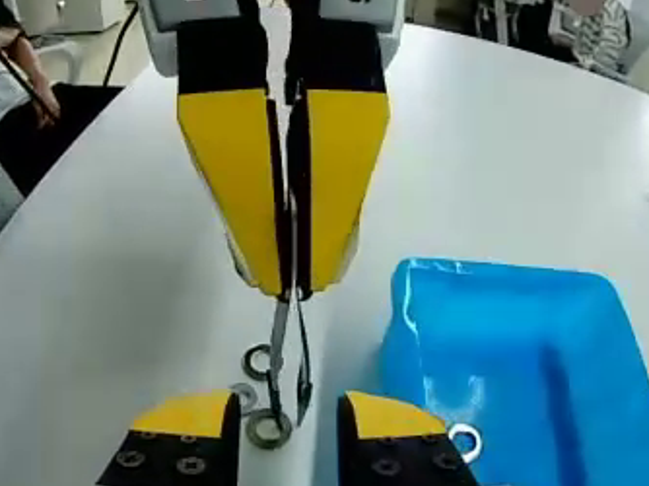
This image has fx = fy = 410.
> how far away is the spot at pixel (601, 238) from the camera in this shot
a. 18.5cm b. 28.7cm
b
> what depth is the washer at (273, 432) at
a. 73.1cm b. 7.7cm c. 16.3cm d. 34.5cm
c
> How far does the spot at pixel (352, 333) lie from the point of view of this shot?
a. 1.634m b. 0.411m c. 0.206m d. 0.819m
c
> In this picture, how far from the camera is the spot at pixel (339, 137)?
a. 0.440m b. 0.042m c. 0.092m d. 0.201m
c
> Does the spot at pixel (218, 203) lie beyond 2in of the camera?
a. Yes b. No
a
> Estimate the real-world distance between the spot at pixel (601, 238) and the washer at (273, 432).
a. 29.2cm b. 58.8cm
a
